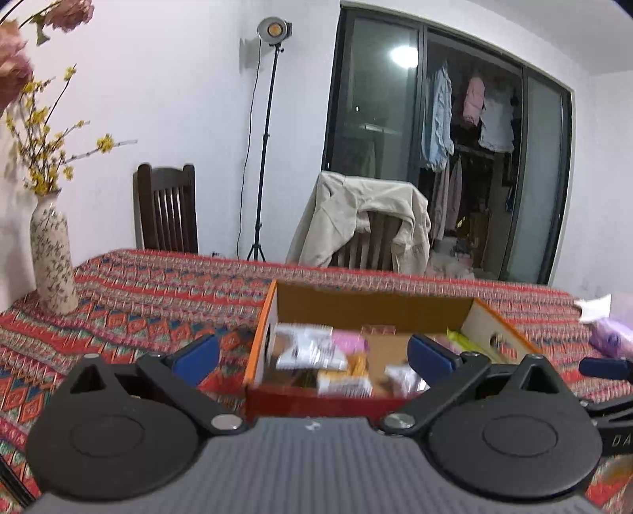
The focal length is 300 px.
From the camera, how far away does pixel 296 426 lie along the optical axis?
2.30 inches

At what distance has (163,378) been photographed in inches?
2.95

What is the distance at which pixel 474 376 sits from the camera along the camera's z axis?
7.7cm

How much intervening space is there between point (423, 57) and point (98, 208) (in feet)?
7.394

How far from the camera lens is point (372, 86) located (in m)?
1.834

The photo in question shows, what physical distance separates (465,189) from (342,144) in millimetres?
2201

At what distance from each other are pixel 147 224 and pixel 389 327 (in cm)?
72.6

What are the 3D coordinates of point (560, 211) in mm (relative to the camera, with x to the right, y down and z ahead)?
(2306, -487, 2021)

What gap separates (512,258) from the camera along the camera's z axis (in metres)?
2.239

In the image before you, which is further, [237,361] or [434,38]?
[434,38]

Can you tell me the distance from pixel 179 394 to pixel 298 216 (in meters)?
1.874

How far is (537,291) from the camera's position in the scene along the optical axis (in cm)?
70.2

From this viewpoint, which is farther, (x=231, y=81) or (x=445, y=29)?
(x=445, y=29)

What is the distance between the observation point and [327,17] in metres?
1.550

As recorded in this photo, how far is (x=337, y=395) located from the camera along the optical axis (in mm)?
204

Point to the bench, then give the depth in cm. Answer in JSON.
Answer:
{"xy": [158, 288], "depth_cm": 49.0}

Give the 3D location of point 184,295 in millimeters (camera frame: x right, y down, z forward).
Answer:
(-226, 56, 482)

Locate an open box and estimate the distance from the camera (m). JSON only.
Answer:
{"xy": [372, 304], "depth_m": 0.426}

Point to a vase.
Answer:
(54, 260)
